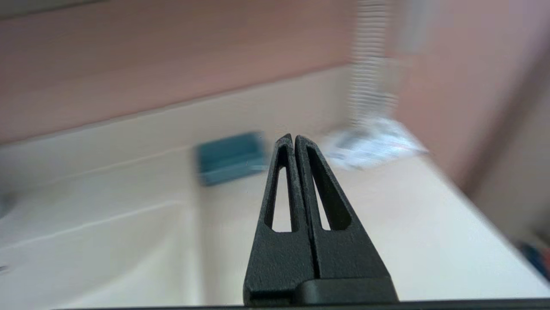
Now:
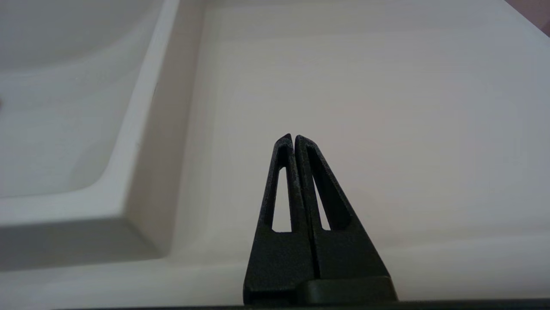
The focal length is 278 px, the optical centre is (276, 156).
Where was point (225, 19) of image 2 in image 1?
[217, 229]
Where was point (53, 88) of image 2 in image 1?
out of view
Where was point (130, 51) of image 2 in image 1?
[140, 277]
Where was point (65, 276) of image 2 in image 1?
out of view
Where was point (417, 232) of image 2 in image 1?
out of view
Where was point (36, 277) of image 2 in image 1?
out of view
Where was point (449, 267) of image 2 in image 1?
out of view
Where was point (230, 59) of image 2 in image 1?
[232, 281]
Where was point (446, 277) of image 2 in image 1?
out of view
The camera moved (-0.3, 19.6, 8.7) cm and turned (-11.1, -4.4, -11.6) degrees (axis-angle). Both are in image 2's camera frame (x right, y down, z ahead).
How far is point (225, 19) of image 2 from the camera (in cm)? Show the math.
Same point in image 1: (217, 229)
Lens distortion: small
With the camera's turn undone = (217, 229) rotated by (11.1, 4.4, 11.6) degrees = (233, 163)
Shift in y = 163 - 19 = 144 px
Pixels from centre = 163 - 156 = 7 px
Depth = (focal length × move down - pixels from centre × move ahead) / shift = (278 × 19.6 - 7 × 8.7) / 144 = (5448.8 - 60.9) / 144 = 5387.9 / 144 = 37.4 cm
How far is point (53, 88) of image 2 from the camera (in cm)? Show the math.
Same point in image 1: out of view, so can't triangulate
Depth ≈ 35.5 cm
